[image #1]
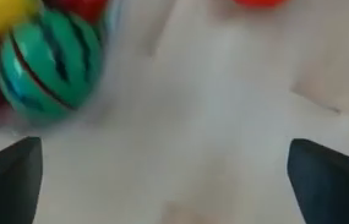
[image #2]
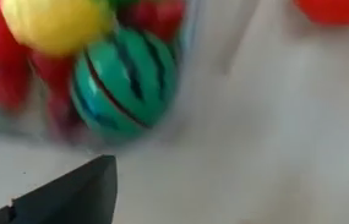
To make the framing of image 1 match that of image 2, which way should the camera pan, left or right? Left
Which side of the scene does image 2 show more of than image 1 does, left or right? Left
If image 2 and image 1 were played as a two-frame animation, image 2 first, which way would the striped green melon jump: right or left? Left
